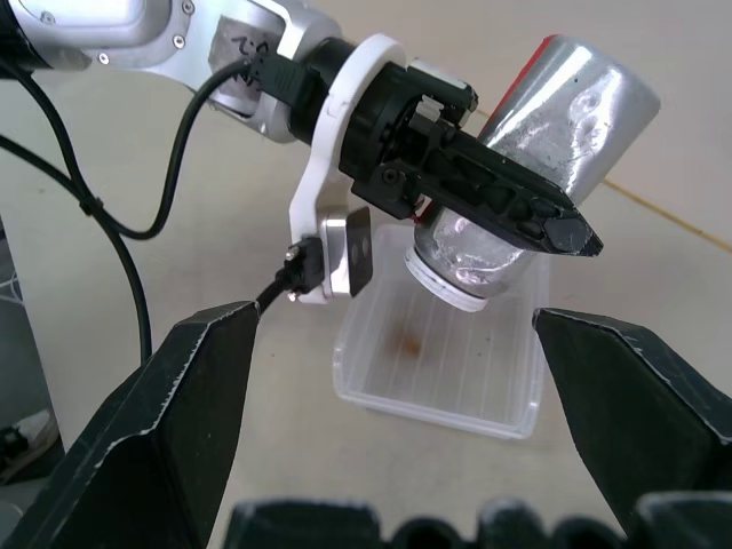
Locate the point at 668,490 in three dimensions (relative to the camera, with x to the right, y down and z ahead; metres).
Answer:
(0.044, 0.031, 0.064)

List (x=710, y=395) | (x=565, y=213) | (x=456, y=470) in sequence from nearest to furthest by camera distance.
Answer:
(x=710, y=395)
(x=565, y=213)
(x=456, y=470)

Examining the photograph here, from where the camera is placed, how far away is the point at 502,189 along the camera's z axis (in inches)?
6.35

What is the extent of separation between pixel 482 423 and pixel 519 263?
9.6cm

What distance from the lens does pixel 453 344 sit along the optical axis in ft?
0.885

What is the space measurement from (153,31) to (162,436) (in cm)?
19.2

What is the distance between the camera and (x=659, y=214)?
0.306 m

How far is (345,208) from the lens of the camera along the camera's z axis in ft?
0.645

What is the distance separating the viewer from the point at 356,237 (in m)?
0.199

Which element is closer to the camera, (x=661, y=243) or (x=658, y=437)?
(x=658, y=437)

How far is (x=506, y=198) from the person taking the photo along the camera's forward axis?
16.2cm

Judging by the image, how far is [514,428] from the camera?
23.4 centimetres

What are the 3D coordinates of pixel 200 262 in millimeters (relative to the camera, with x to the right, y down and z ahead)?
(-116, -9, 329)

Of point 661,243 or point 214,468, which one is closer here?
point 214,468

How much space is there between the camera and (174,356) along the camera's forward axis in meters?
0.068

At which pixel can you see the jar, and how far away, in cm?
[538, 160], 17.5 cm

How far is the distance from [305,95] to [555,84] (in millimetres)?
96

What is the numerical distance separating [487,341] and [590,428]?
0.620ft

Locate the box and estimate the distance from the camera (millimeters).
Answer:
(440, 366), 262 millimeters
